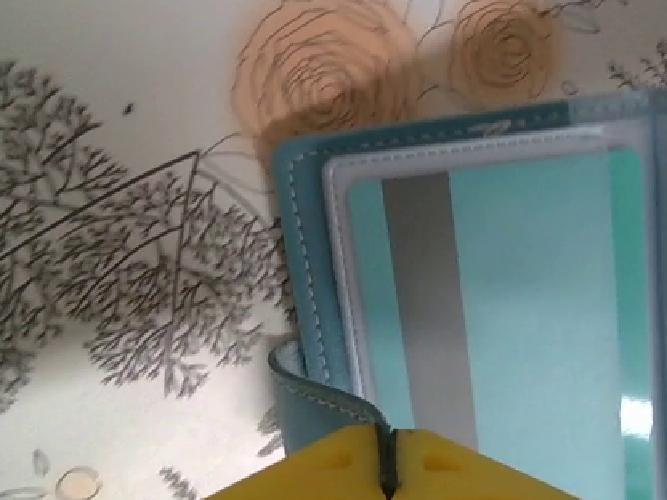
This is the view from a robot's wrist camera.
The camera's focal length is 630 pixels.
farther from viewpoint the spot at column 97, row 249 vs the spot at column 576, row 84 ... the spot at column 576, row 84
the spot at column 156, row 286 camera distance ... 12.2 cm
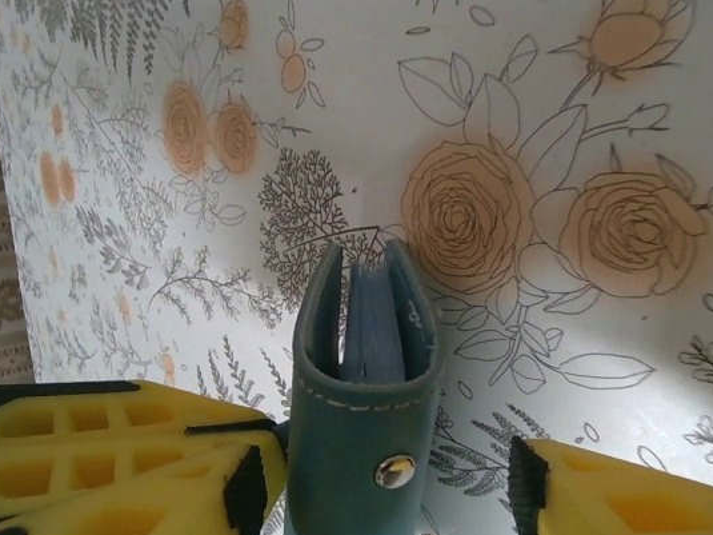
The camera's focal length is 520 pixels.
farther from viewpoint the spot at column 501, row 115 vs the spot at column 527, row 522 ... the spot at column 501, row 115
the spot at column 404, row 330 camera distance ... 12.4 cm
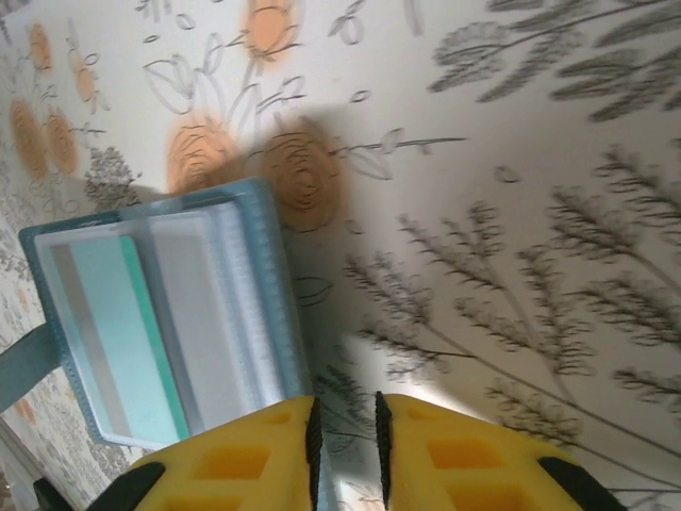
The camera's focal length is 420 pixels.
farther from viewpoint the spot at column 62, row 458 vs the spot at column 31, row 152 ... the spot at column 62, row 458
the spot at column 75, row 50 camera distance ... 16.0 cm
